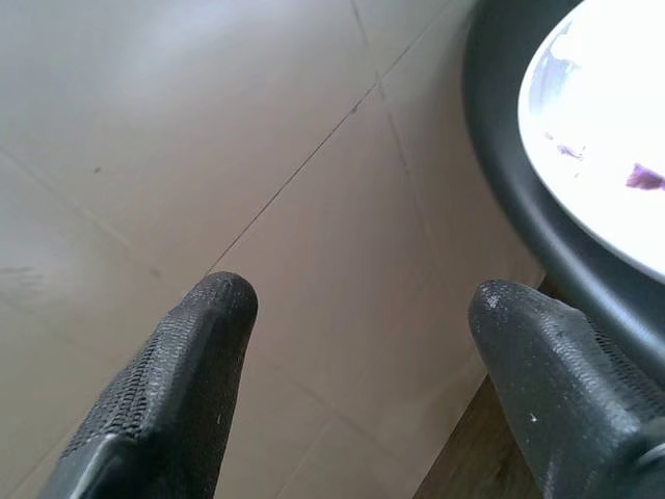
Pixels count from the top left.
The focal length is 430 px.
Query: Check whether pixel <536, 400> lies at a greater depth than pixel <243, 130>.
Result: No.
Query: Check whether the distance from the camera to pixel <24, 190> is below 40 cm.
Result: Yes.
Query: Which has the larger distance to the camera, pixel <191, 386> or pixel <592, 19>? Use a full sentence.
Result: Of the pair pixel <191, 386> and pixel <592, 19>, the one farther out is pixel <592, 19>.
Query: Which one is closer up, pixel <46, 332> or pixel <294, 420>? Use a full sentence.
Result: Between pixel <46, 332> and pixel <294, 420>, the one more in the foreground is pixel <46, 332>.
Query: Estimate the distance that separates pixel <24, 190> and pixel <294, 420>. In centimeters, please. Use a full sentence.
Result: The straight-line distance between pixel <24, 190> and pixel <294, 420> is 29 cm.
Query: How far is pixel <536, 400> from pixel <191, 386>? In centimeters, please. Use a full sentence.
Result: Taking depth into account, pixel <536, 400> and pixel <191, 386> are 6 cm apart.
